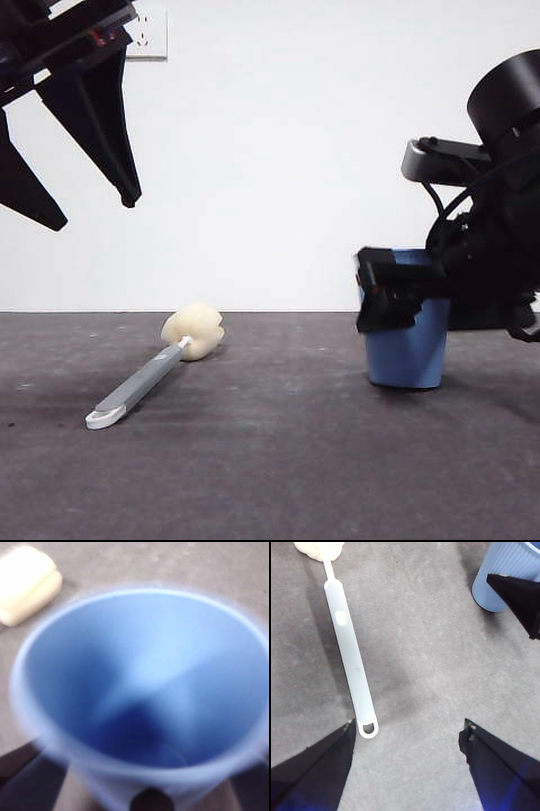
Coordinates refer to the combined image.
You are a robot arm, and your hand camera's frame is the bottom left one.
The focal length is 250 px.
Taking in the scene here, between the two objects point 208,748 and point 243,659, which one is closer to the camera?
point 243,659

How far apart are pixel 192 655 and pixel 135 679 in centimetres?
3.4

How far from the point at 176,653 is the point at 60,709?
0.179ft

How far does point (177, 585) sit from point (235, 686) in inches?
8.66

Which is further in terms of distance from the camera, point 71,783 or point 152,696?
point 152,696

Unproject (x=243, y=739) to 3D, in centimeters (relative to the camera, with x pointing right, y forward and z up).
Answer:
(3.4, 7.7, -1.9)

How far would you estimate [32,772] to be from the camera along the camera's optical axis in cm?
7.5

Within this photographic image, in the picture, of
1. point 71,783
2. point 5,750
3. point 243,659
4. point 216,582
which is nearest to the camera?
point 71,783

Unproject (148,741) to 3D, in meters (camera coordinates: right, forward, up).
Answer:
(0.008, 0.153, -0.040)

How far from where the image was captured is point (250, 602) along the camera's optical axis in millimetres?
256

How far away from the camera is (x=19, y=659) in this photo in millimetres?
84

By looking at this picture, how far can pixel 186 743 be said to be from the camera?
5.32 inches

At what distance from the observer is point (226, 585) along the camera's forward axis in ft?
0.907

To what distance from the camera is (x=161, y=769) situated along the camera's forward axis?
10.4 centimetres

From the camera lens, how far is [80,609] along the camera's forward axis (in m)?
0.097

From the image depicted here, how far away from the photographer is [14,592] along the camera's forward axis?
0.253 m

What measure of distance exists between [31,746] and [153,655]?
63mm
